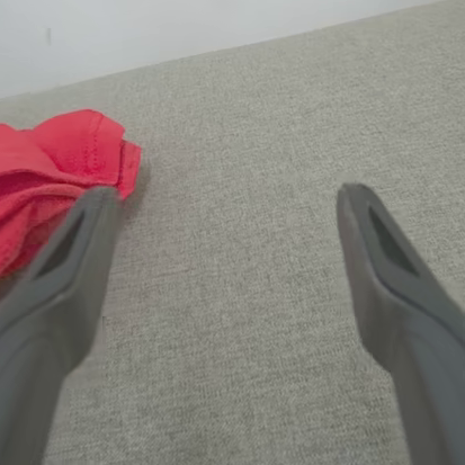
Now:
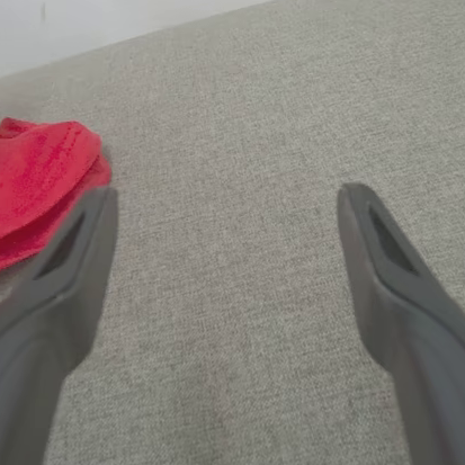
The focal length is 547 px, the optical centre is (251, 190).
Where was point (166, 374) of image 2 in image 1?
[164, 443]
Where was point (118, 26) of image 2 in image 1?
[124, 52]
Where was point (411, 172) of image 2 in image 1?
[421, 236]
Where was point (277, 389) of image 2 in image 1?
out of view
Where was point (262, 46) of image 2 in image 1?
[271, 89]
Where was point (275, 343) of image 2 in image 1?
[279, 416]
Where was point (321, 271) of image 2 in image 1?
[328, 339]
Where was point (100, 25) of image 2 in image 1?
[106, 50]
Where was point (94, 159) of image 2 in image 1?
hidden
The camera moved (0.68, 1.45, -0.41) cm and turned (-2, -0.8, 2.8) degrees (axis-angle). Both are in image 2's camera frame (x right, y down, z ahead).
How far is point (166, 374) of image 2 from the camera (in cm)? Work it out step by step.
Match in image 1: (164, 443)
Lens distortion: small
With the camera's turn undone = (164, 443) rotated by (2, 0.8, -2.8) degrees = (185, 423)
Shift in y = 423 - 374 = 49 px
Pixels from centre = 423 - 190 = 233 px
Depth = (focal length * move down - pixels from centre * move ahead) / shift = (547 * 1.45 - 233 * (-0.41)) / 49 = (793.15 - (-95.53)) / 49 = 888.68 / 49 = 18.1 cm
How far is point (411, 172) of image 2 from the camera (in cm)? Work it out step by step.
Match in image 1: (421, 236)
Lens distortion: small
With the camera's turn undone = (421, 236) rotated by (2, 0.8, -2.8) degrees = (431, 208)
Shift in y = 208 - 172 = 36 px
Pixels from centre = 208 - 190 = 18 px
Depth = (focal length * move down - pixels from centre * move ahead) / shift = (547 * 1.45 - 18 * (-0.41)) / 36 = (793.15 - (-7.38)) / 36 = 800.53 / 36 = 22.2 cm
